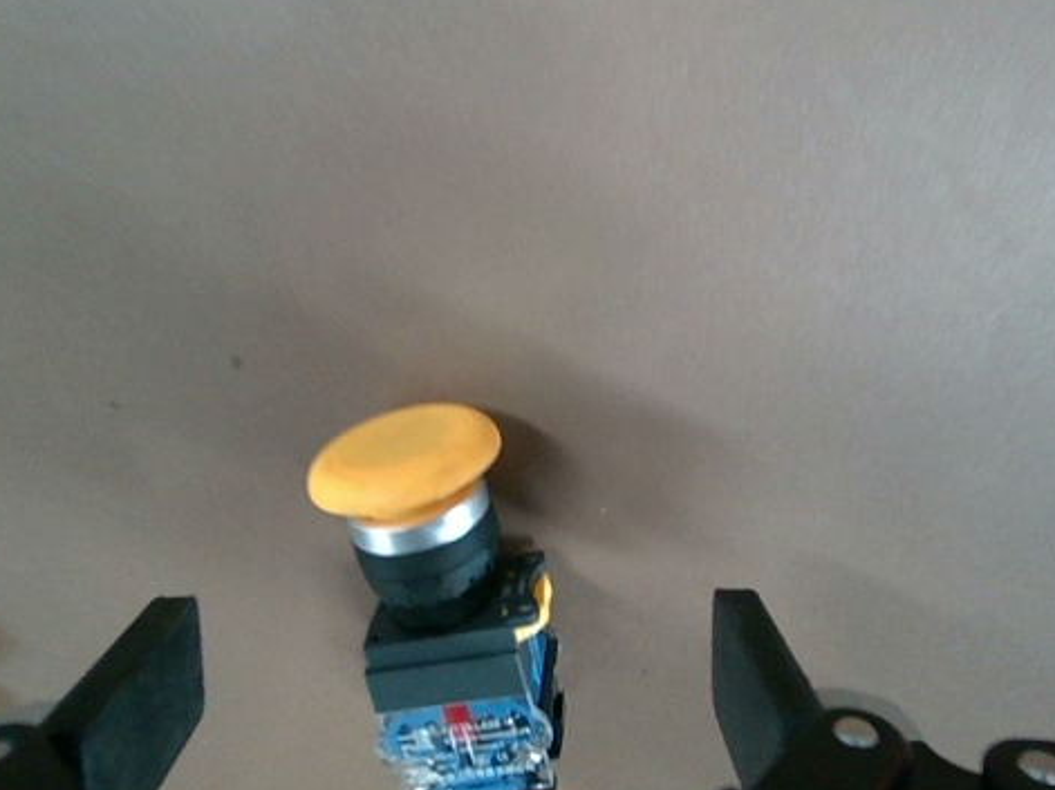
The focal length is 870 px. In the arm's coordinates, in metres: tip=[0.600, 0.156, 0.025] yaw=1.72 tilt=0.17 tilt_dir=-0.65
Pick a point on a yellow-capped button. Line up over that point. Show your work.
Yellow-capped button: at (406, 464)
Where the gripper would land: (469, 588)
Error right in the picture ~ -0.011 m
Error up in the picture ~ 0.026 m
Picture right, in the arm's axes = (cos(yaw), sin(yaw)) = (cos(1.72), sin(1.72)) = (-0.149, 0.989)
Picture up, in the arm's axes = (-sin(yaw), cos(yaw)) = (-0.989, -0.149)
Move = error right * picture right + error up * picture up = -0.011 * (-0.149, 0.989) + 0.026 * (-0.989, -0.149) = (-0.024, -0.015) m
Target = tip + move = (0.600, 0.156) + (-0.024, -0.015) = (0.576, 0.141) m
Length of the move = sqrt((-0.024)**2 + (-0.015)**2) = 0.028 m
Already lined up (within 0.02 m)? 0.028 >= 0.02, so no
